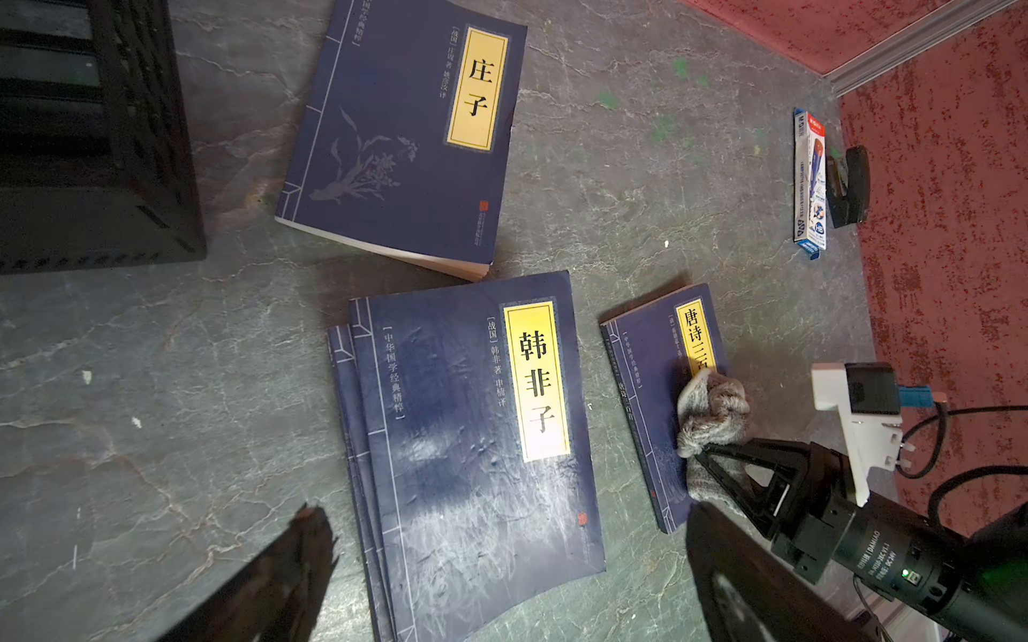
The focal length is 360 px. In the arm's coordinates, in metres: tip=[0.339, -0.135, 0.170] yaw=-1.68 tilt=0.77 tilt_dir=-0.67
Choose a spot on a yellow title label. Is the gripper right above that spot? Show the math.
Yellow title label: pixel (690, 311)
Going straight down, the gripper lands at: (415, 451)
Error right in the image ≈ 0.277 m
Error up in the image ≈ 0.099 m
Image right, in the arm's axes = (cos(yaw), sin(yaw)) = (cos(-1.68), sin(-1.68)) = (-0.109, -0.994)
Image up, in the arm's axes = (-sin(yaw), cos(yaw)) = (0.994, -0.109)
Move = error right × image right + error up × image up = 0.277 × (-0.109, -0.994) + 0.099 × (0.994, -0.109) = (0.068, -0.286) m
New position = tip + move = (0.339, -0.135) + (0.068, -0.286) = (0.407, -0.421) m
Distance to move = √(0.068² + (-0.286)²) = 0.294 m
Lined up (within 0.02 m)? 0.294 ≥ 0.02, so no
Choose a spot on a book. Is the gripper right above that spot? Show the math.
Book: pixel (398, 166)
Going straight down, the gripper lands at: (415, 451)
Error right in the image ≈ -0.012 m
Error up in the image ≈ 0.167 m
Image right, in the arm's axes = (cos(yaw), sin(yaw)) = (cos(-1.68), sin(-1.68)) = (-0.109, -0.994)
Image up, in the arm's axes = (-sin(yaw), cos(yaw)) = (0.994, -0.109)
Move = error right × image right + error up × image up = -0.012 × (-0.109, -0.994) + 0.167 × (0.994, -0.109) = (0.167, -0.006) m
New position = tip + move = (0.339, -0.135) + (0.167, -0.006) = (0.506, -0.141) m
Distance to move = √(0.167² + (-0.006)²) = 0.167 m
Lined up (within 0.02 m)? 0.167 ≥ 0.02, so no
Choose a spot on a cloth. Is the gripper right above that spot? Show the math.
Cloth: pixel (712, 399)
Going straight down, the gripper lands at: (415, 451)
Error right in the image ≈ 0.278 m
Error up in the image ≈ 0.018 m
Image right, in the arm's axes = (cos(yaw), sin(yaw)) = (cos(-1.68), sin(-1.68)) = (-0.109, -0.994)
Image up, in the arm's axes = (-sin(yaw), cos(yaw)) = (0.994, -0.109)
Move = error right × image right + error up × image up = 0.278 × (-0.109, -0.994) + 0.018 × (0.994, -0.109) = (-0.012, -0.278) m
New position = tip + move = (0.339, -0.135) + (-0.012, -0.278) = (0.327, -0.413) m
Distance to move = √((-0.012)² + (-0.278)²) = 0.278 m
Lined up (within 0.02 m)? 0.278 ≥ 0.02, so no
